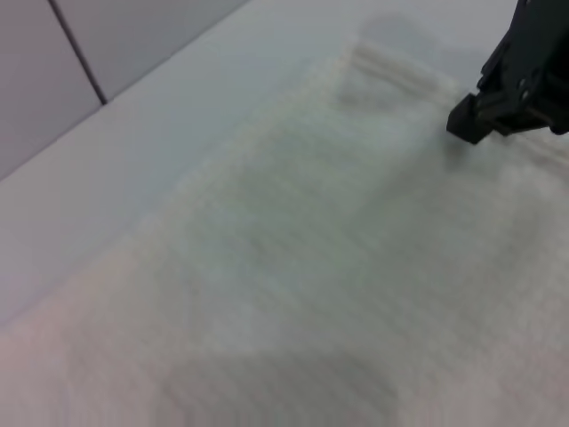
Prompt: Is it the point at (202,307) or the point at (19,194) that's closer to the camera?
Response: point at (202,307)

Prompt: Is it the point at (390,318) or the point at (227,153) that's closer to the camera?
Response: point at (390,318)

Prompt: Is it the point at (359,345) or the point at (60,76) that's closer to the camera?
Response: point at (359,345)

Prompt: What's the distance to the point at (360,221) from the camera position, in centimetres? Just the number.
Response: 31.7

